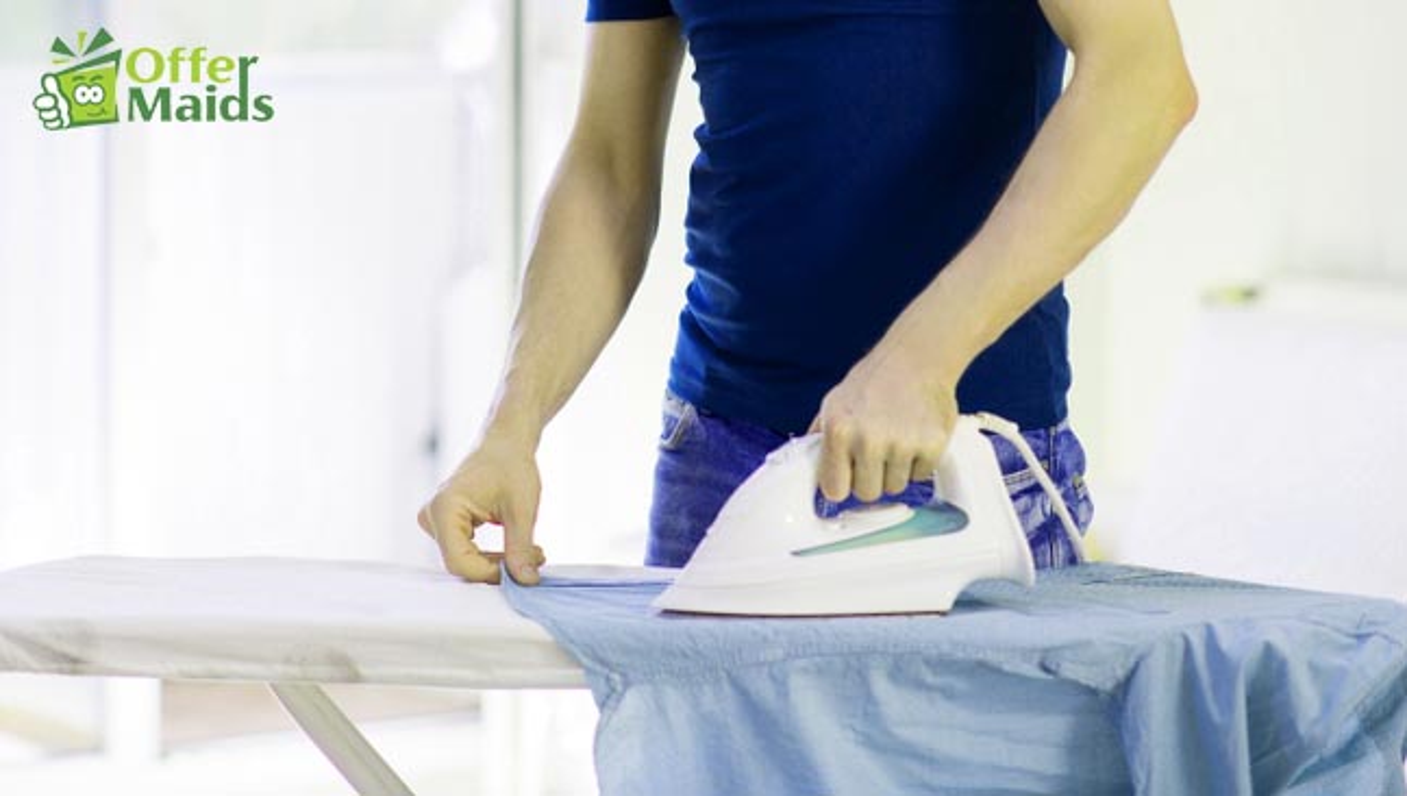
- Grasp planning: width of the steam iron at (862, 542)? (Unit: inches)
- 5.0 in
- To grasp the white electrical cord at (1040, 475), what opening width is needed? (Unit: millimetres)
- 9 mm
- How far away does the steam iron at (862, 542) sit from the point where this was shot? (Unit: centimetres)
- 231.9 cm
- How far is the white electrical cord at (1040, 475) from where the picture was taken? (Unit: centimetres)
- 244.7 cm
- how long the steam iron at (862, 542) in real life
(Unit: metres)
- 0.294 m
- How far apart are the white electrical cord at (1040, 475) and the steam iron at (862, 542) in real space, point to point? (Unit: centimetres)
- 19.2 cm
